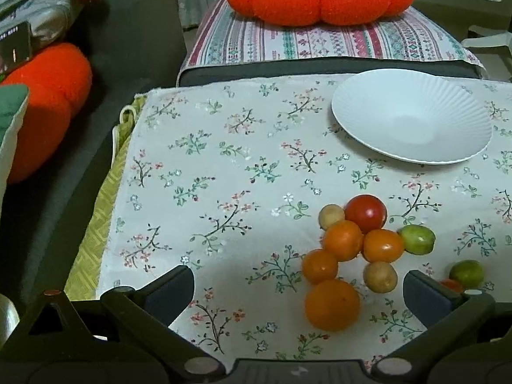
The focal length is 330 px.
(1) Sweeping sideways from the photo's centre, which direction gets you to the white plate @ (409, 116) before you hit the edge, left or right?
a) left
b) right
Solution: b) right
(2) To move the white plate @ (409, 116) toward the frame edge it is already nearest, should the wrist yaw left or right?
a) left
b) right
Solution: a) left
